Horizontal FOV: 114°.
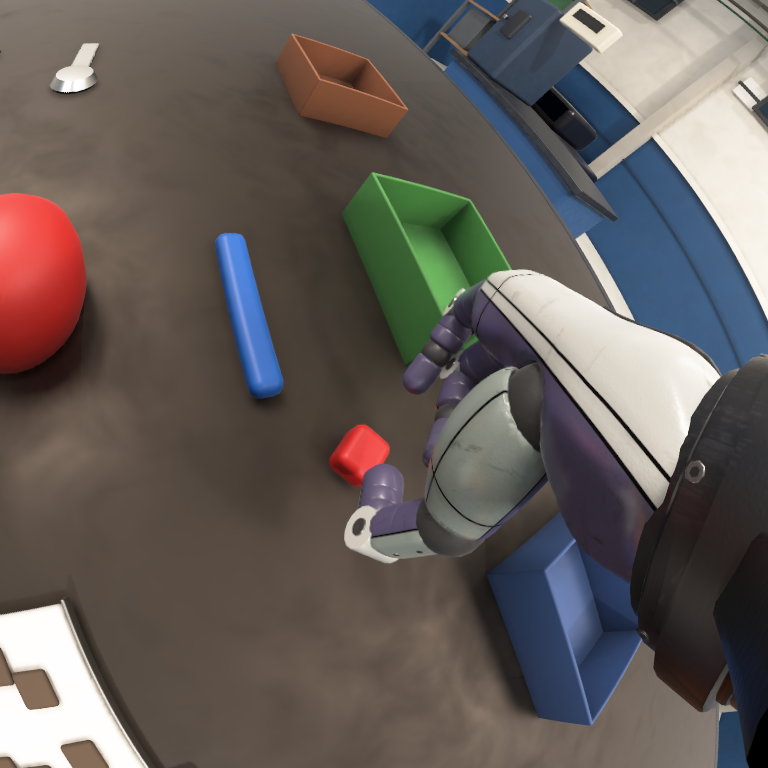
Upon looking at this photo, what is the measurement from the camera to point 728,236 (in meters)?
2.773

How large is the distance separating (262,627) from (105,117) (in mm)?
340

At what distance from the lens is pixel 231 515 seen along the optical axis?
5.98 inches

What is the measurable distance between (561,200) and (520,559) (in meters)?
2.527

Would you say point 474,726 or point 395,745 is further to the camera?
point 474,726

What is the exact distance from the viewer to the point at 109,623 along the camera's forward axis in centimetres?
10.3

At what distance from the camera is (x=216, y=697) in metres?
0.112

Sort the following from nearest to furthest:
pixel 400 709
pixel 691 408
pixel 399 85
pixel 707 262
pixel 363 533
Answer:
1. pixel 691 408
2. pixel 363 533
3. pixel 400 709
4. pixel 399 85
5. pixel 707 262

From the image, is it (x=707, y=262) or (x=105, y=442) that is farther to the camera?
(x=707, y=262)

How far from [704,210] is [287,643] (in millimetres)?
5017

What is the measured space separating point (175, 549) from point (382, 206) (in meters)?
0.227

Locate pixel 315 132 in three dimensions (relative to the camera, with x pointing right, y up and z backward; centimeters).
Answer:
(-6.4, 23.4, -30.4)

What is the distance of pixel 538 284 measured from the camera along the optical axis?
0.101 meters

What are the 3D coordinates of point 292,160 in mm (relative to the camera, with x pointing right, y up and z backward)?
(-73, 179, -268)

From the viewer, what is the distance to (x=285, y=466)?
6.90 inches

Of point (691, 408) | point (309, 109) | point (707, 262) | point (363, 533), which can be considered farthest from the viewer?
point (707, 262)

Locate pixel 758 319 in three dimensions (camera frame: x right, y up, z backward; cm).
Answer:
(401.0, 69.1, -270.8)

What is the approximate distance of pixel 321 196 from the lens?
10.55 inches

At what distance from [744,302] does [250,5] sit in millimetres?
4776

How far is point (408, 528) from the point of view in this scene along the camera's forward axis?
0.110 metres

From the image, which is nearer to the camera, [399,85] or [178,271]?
[178,271]

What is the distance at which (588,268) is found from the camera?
58.4 cm

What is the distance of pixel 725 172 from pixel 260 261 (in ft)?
16.622
